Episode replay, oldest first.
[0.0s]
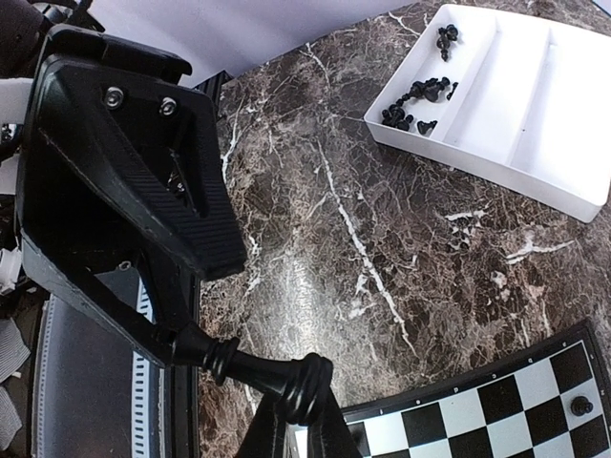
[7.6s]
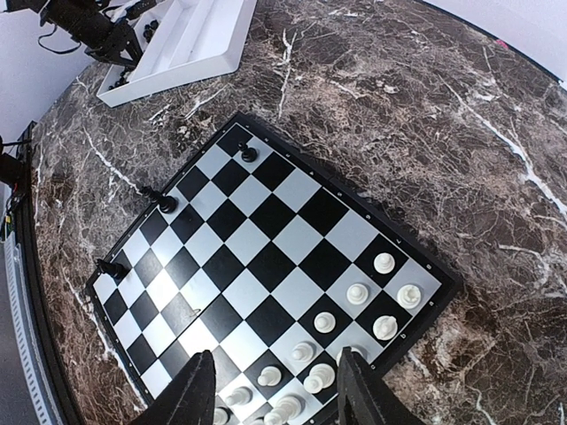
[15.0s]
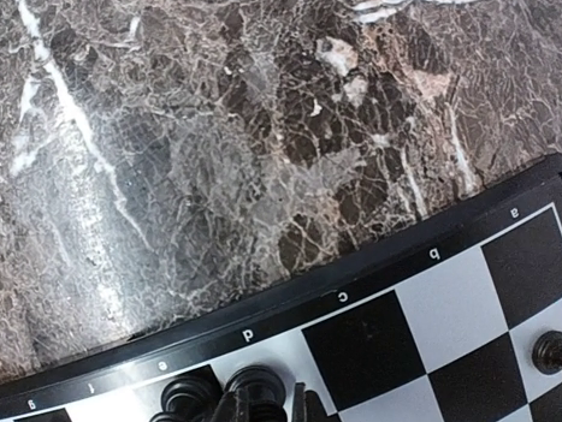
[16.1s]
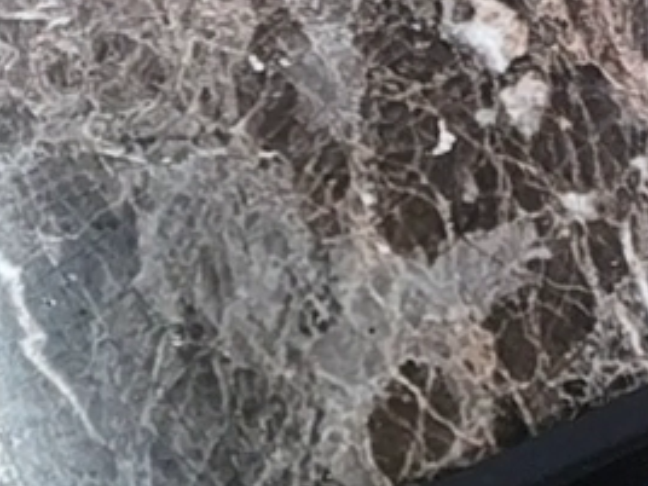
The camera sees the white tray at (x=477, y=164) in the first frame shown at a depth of 27.5 centimetres.
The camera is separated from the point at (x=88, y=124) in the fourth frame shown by 14.6 centimetres.
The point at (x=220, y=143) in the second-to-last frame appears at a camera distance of 14.4 centimetres.
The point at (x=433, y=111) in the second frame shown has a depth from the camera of 26.7 centimetres.
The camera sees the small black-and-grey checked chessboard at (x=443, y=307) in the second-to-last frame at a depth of 12.2 centimetres.
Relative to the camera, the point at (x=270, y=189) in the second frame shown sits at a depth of 27.6 centimetres.
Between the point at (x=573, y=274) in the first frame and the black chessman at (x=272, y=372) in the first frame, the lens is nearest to the black chessman at (x=272, y=372) in the first frame.
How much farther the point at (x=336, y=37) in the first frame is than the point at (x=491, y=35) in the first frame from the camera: 15.2 centimetres.
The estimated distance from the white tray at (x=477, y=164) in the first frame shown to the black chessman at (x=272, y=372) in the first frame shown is 28.3 centimetres.
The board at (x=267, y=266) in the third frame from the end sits 25.1 centimetres from the camera.
